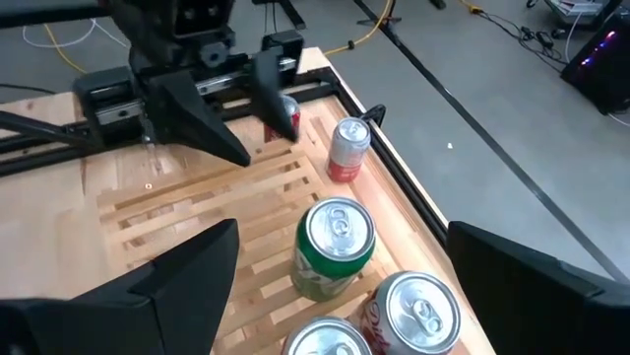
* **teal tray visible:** no
